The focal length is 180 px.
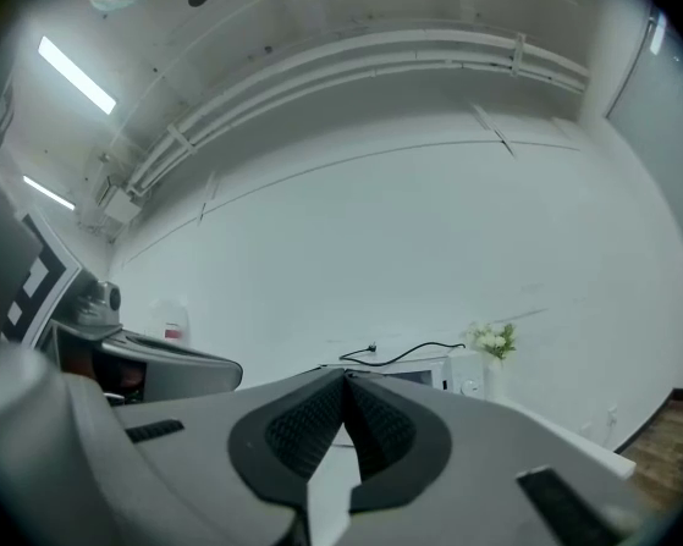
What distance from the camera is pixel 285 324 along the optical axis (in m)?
0.956

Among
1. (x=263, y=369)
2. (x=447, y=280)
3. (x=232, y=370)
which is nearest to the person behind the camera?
(x=232, y=370)

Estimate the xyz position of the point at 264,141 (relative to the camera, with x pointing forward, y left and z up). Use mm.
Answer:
(1682, 837, 1437)

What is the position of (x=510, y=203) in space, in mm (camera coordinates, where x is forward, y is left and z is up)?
(783, -945, 399)

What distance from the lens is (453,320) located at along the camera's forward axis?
0.716 metres

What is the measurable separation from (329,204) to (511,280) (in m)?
1.085

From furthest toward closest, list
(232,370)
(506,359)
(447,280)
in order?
(447,280) > (506,359) > (232,370)

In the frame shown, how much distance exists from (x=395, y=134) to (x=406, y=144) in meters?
0.165

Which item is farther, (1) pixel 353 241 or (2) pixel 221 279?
(2) pixel 221 279

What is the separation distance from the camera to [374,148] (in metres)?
1.187

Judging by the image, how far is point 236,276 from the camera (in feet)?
3.879

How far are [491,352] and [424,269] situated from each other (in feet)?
1.501

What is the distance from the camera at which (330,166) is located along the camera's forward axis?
1.242m

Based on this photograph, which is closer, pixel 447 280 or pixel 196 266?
pixel 447 280

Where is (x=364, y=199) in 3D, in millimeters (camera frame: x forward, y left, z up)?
(1058, -138, 440)

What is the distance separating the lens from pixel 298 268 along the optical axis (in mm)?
1042

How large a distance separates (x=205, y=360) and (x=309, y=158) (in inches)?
63.03

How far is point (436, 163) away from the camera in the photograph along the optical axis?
3.286 ft

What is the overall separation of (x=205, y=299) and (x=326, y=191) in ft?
3.948

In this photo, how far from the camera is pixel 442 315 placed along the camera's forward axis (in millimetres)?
738

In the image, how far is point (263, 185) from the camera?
4.625ft

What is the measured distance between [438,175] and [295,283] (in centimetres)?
107.1
